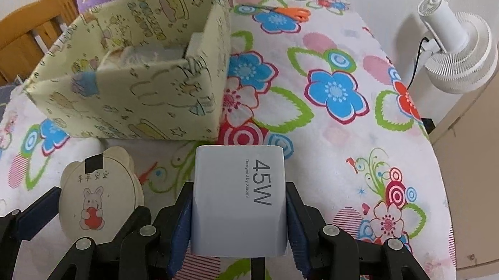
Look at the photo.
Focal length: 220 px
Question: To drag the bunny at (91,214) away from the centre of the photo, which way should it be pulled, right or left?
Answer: Left.

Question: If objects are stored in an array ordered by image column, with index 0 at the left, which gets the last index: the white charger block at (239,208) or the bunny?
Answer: The white charger block.

